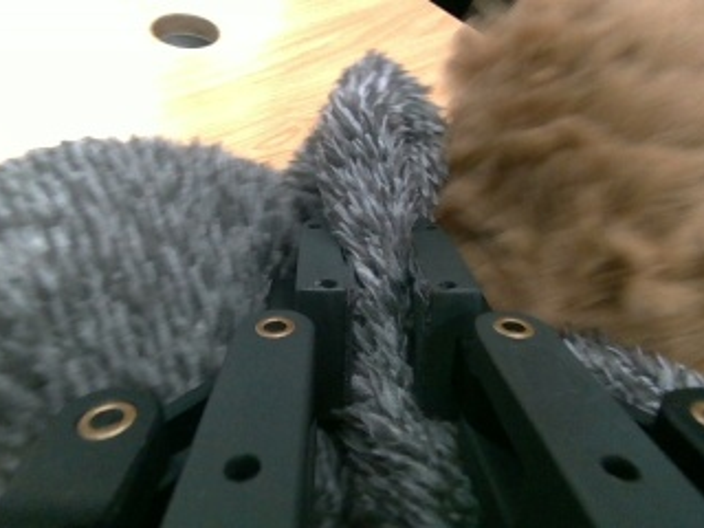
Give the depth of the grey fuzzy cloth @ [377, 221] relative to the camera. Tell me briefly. The distance from the camera to the grey fuzzy cloth @ [377, 221] is 0.097 meters.
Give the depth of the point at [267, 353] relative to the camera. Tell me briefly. The distance from the camera to the point at [267, 353] is 0.069 meters.
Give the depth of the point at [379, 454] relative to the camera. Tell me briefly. The distance from the camera to the point at [379, 454] is 0.079 meters.
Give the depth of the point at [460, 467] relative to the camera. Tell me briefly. The distance from the camera to the point at [460, 467] is 0.076 meters.
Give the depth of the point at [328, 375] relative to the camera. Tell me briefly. The distance from the camera to the point at [328, 375] is 0.084 meters.
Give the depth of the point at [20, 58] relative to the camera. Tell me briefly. The distance from the camera to the point at [20, 58] is 0.294 meters.
